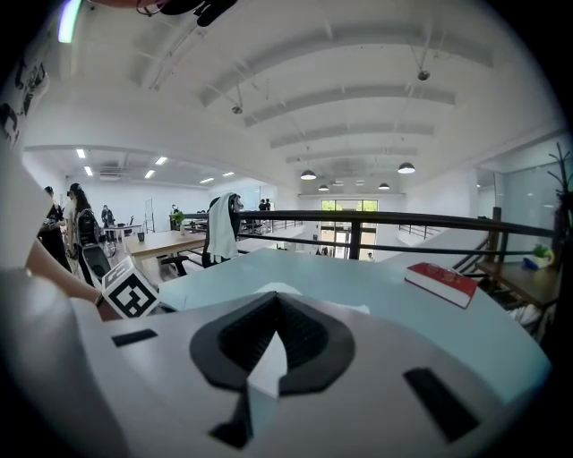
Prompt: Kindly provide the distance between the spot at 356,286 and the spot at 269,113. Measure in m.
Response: 4.341 m

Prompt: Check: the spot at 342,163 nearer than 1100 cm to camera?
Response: yep

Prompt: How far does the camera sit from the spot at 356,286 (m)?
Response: 0.451 m

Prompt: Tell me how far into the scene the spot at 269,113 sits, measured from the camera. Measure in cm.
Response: 307.5 cm

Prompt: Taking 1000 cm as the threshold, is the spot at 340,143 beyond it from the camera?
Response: nope

